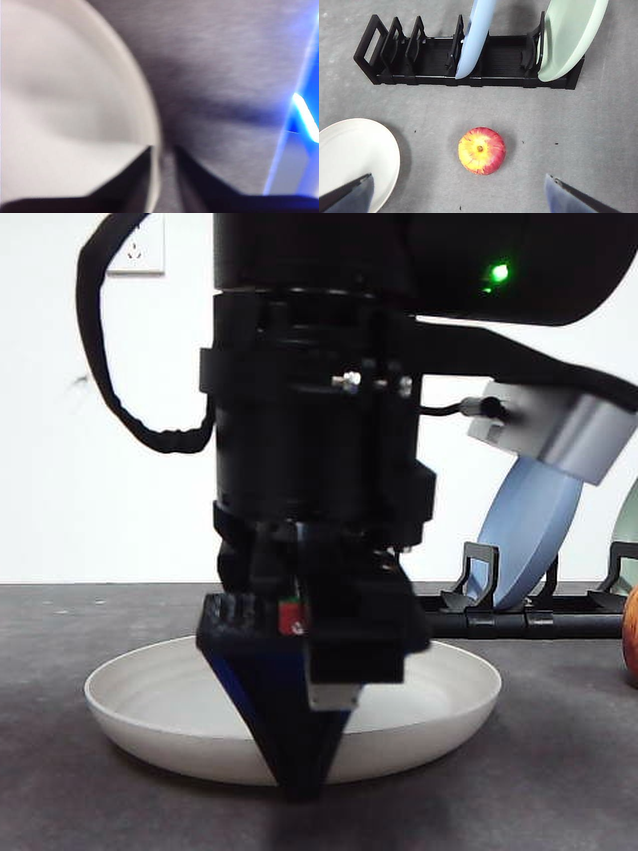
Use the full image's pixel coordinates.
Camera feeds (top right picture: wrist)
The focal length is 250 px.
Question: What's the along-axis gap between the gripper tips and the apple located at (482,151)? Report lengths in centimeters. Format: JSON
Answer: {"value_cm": 21.1}

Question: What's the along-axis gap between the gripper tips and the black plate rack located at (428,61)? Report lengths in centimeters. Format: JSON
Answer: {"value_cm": 42.9}

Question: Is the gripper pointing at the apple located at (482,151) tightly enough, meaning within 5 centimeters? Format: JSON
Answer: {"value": false}

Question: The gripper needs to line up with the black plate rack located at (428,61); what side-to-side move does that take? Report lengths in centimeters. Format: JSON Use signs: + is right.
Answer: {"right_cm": -7.6}

